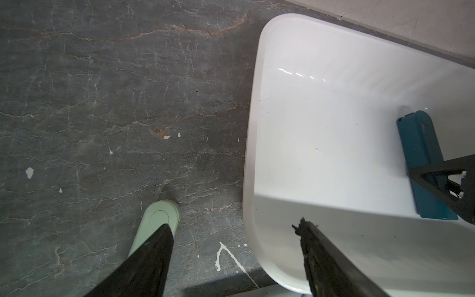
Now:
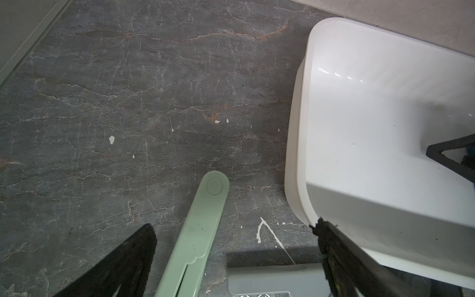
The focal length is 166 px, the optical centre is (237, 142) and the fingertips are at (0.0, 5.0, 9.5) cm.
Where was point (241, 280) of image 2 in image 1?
out of view
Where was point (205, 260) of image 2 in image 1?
out of view
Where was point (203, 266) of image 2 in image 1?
out of view
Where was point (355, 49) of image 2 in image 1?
[314, 47]
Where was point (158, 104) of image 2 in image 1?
[91, 121]
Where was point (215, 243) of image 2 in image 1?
[168, 280]
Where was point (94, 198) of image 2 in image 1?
[8, 251]
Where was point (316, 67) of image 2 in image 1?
[274, 68]
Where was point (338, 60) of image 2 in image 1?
[298, 59]
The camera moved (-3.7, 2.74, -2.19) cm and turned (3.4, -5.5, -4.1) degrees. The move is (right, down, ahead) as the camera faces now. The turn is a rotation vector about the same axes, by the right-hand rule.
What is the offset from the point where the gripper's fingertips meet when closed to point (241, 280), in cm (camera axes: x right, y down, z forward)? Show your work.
Same point in image 1: out of view, so can't triangulate
Estimated depth ≈ 15.8 cm
Right of the camera ≈ 0.4 cm
Down from the camera ≈ 12.3 cm
From the fingertips = (right, down, depth) − fingertips = (0.4, 12.3, 15.8) − (0.0, 5.0, 9.5) = (0.4, 7.3, 6.3) cm
If I closed now, would that point be between the fingertips? no
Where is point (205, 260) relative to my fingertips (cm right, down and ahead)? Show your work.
Same point in image 1: out of view, so can't triangulate
Estimated depth ≈ 15.7 cm
Right of the camera ≈ -3.0 cm
Down from the camera ≈ 10.5 cm
From the fingertips = (right, down, depth) − fingertips = (-3.0, 10.5, 15.7) − (0.0, 5.0, 9.5) = (-3.0, 5.5, 6.2) cm
If I closed now, would that point be between the fingertips? no
